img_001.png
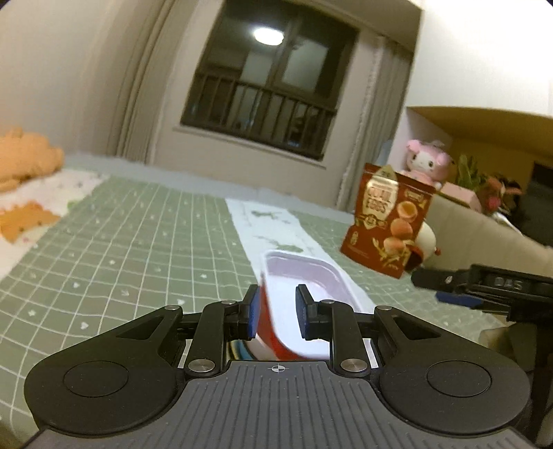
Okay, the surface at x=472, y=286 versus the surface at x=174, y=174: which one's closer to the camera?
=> The surface at x=472, y=286.
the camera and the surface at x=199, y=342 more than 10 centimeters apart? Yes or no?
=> No.
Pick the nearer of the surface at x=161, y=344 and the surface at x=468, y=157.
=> The surface at x=161, y=344.
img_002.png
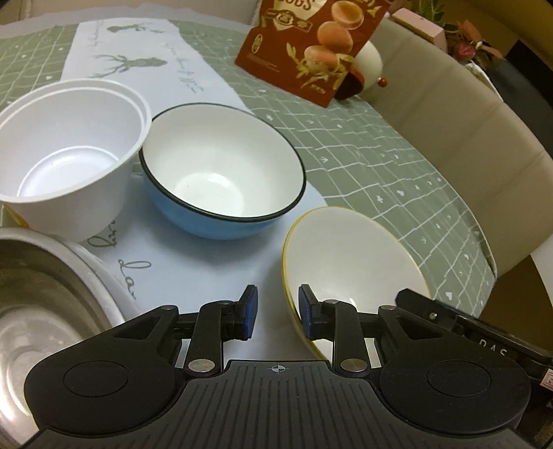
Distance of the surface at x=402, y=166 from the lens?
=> 55.2 centimeters.
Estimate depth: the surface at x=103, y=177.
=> 12.1 centimeters.
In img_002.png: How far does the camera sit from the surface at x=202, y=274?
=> 19.6 centimeters.
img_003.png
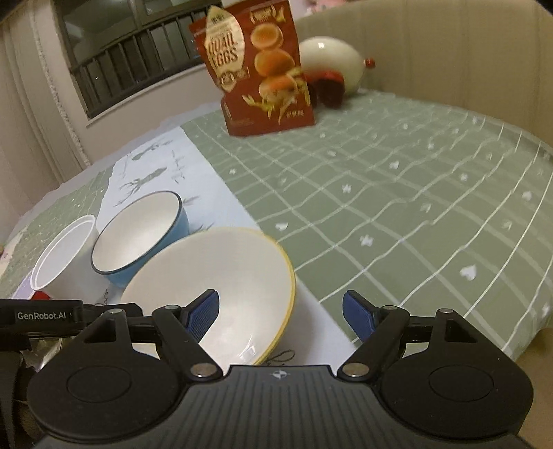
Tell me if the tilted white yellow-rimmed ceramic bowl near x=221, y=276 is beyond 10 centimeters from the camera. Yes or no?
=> Yes.
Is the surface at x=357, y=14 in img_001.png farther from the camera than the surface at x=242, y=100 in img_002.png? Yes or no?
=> Yes.
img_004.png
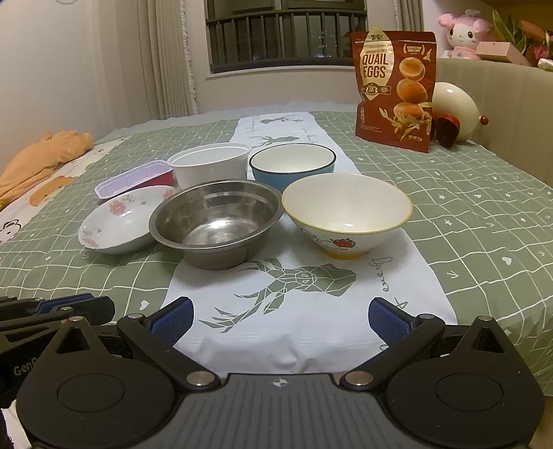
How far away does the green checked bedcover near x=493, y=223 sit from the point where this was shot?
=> 33.9 centimeters.
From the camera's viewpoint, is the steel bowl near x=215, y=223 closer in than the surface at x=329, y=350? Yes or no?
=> No.
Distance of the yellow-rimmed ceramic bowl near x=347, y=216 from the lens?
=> 35.7 centimeters.
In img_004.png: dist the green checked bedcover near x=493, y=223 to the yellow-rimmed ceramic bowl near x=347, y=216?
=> 26.2 centimeters.
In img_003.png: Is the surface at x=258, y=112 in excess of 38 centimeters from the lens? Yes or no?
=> Yes.
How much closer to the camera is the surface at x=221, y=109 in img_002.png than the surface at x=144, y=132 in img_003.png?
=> 161.9 centimeters.
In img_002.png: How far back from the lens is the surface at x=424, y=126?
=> 65.1 centimeters.
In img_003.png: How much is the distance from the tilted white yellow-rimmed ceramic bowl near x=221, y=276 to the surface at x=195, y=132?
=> 71.4 centimeters.
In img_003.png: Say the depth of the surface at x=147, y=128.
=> 184.5 centimeters.
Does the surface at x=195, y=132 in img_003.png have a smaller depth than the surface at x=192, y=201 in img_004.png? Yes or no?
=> No.
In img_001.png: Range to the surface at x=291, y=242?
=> 88.2 centimeters.
